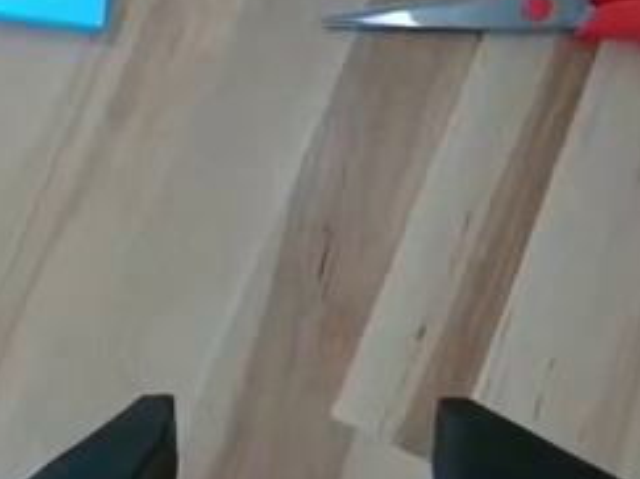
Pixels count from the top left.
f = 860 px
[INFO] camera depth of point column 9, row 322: 11.0 inches
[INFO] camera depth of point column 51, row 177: 11.5 inches
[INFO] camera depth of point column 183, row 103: 12.2 inches
